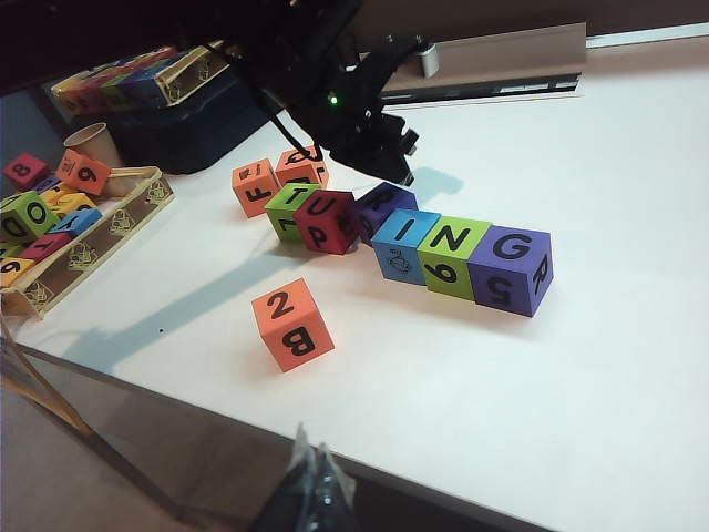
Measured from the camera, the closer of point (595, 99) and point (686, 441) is point (686, 441).
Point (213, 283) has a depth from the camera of 0.58 metres.
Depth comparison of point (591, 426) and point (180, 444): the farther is point (180, 444).
